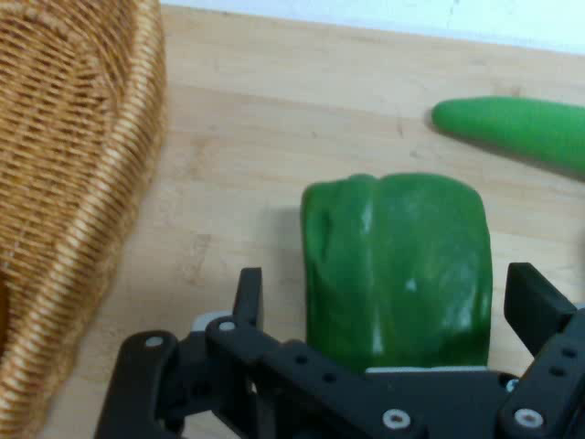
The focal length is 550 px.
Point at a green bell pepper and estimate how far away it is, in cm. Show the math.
Pixel: (396, 266)
Edge pixels: (305, 275), (491, 267)
Size in pixels = sqrt((491 - 305)^2 + (275 - 267)^2) = 186 px
Real size ≈ 6.1 cm
Depth = focal length * real size / size in pixels = 550 * 6.1 / 186 = 18.0 cm
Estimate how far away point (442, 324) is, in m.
0.176
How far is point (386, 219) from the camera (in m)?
0.185
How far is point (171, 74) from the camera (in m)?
0.281
